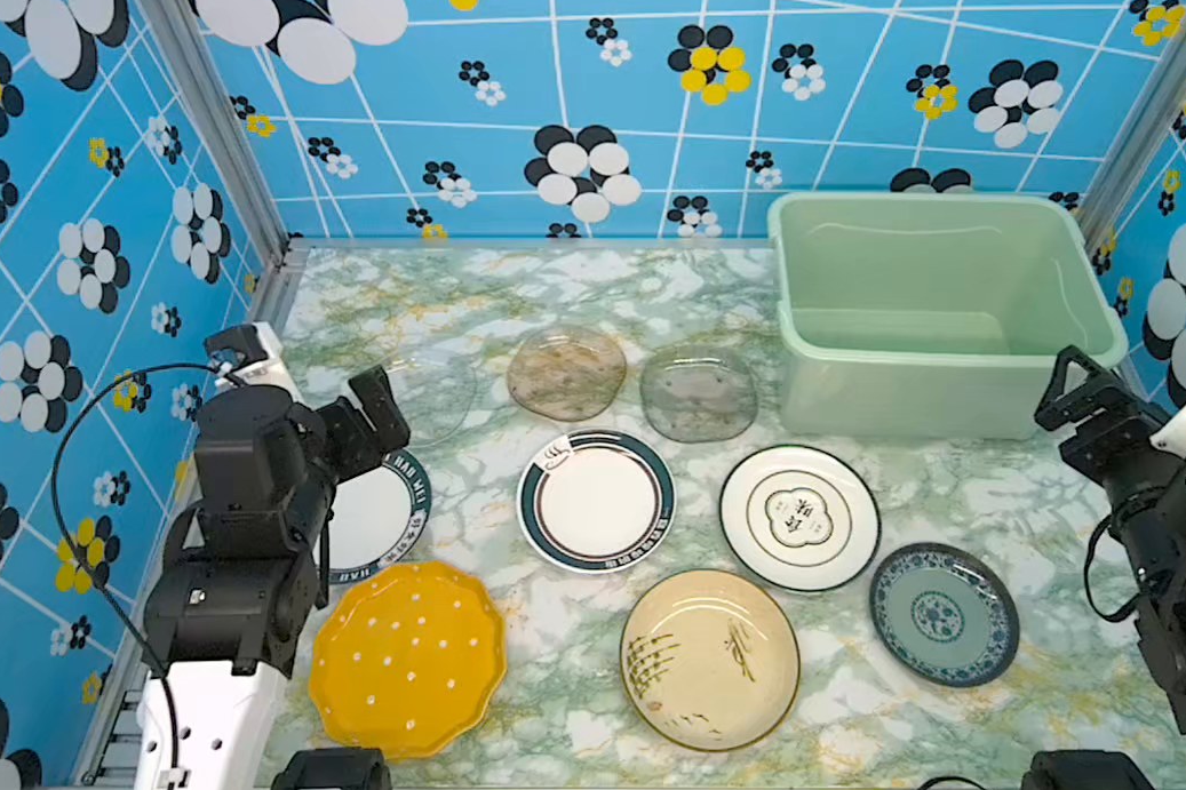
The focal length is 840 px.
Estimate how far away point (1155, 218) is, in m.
1.09
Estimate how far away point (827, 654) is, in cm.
86.3
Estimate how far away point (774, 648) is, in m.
0.85
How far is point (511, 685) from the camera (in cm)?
84.3
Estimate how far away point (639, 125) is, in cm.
112.4
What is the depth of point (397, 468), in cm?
98.8
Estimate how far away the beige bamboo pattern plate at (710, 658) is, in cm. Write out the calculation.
Real size ≈ 17.9 cm
Edges: (620, 658), (801, 658)
Apparent size = 801 − 620 = 181 px
Distance = focal length × real size ÷ apparent size = 840 × 17.9 ÷ 181 = 83.1 cm
